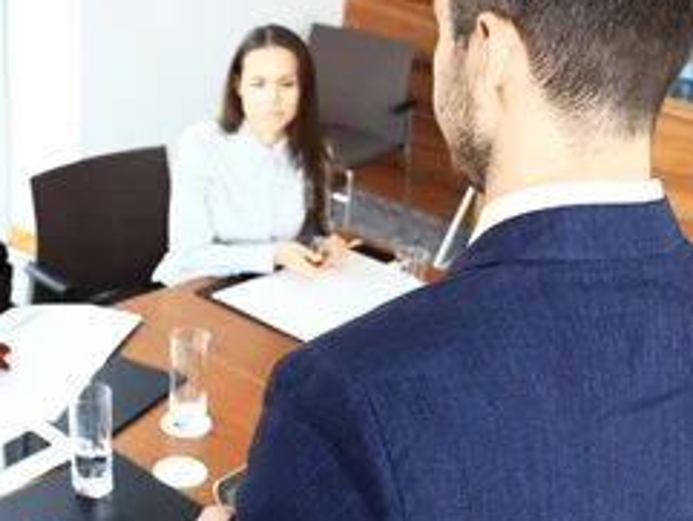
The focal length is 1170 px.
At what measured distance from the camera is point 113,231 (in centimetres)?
328

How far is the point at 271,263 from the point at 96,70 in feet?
6.47

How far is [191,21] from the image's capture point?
4.89 meters

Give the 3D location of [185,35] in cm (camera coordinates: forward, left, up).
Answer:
(488, 66, 91)

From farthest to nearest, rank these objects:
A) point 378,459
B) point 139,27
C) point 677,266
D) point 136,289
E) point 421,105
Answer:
point 421,105 > point 139,27 > point 136,289 > point 677,266 > point 378,459

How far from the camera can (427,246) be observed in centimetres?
534

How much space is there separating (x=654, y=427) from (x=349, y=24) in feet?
15.6

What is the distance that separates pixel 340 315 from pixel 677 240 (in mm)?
1577

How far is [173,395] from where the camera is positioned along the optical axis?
2112 millimetres

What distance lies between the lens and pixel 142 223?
11.0 feet

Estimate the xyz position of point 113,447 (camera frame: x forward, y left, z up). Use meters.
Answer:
(2.02, 0.41, -0.33)

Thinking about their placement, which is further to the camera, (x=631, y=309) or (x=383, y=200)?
(x=383, y=200)

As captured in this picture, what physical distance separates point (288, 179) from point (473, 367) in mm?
2329

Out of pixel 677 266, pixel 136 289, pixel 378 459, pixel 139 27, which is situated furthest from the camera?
pixel 139 27

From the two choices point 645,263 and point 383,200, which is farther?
point 383,200

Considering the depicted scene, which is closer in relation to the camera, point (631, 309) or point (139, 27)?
point (631, 309)

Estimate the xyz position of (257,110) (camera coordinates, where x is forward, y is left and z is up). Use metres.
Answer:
(3.10, 0.24, 0.38)

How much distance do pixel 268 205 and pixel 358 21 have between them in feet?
8.44

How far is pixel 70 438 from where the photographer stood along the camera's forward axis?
2020mm

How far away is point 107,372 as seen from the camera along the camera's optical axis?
2.27 metres

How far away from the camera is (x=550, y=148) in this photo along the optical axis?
1.00 meters

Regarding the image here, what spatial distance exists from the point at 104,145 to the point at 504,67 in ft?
12.7

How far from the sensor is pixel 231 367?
7.80ft
